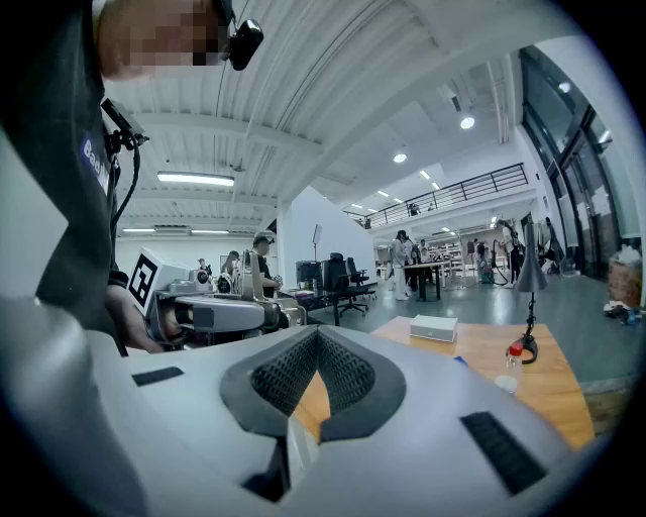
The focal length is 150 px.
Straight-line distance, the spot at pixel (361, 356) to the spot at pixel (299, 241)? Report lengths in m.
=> 3.41
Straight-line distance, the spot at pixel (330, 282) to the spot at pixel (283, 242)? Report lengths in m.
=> 1.30
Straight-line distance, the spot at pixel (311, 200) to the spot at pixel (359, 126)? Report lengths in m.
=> 2.50
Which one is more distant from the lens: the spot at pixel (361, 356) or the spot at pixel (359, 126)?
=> spot at pixel (359, 126)
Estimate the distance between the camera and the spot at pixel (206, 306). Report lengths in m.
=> 0.13
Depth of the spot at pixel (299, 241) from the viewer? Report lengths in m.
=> 3.41
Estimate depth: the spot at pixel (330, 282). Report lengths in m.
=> 2.91
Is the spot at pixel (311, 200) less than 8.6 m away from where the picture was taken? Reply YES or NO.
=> YES
